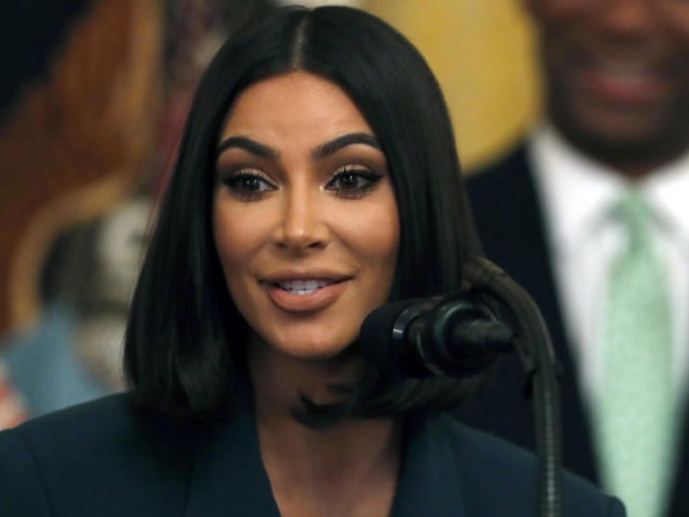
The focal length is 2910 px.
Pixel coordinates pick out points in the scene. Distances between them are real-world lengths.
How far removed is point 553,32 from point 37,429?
11.3 feet

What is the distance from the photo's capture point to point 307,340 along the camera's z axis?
4.12 metres

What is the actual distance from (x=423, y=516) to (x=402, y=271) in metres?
0.45

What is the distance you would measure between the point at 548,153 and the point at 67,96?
4.43 feet

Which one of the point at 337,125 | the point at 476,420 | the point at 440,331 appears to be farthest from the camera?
the point at 476,420

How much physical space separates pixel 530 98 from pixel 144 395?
3.36m

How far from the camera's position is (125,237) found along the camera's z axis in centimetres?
787

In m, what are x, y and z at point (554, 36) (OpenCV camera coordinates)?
(0.55, -0.58, 7.56)

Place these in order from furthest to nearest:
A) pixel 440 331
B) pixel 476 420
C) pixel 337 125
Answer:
pixel 476 420
pixel 337 125
pixel 440 331

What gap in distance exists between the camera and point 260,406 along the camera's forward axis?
178 inches

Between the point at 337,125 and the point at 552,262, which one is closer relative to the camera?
the point at 337,125

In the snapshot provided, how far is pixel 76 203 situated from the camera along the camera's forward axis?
796cm

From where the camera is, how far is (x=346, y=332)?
4141 millimetres

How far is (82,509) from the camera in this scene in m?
4.18

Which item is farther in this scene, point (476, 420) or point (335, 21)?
point (476, 420)

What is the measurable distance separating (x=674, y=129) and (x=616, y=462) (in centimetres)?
89

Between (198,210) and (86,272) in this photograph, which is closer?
(198,210)

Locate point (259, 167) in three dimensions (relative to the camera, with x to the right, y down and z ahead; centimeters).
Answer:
(-12, -13, 415)

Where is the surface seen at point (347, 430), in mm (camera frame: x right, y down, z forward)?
(4, 265, 4492)

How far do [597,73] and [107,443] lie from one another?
11.0ft

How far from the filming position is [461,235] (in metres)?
4.38

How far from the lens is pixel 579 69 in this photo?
296 inches

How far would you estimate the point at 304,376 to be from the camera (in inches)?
172
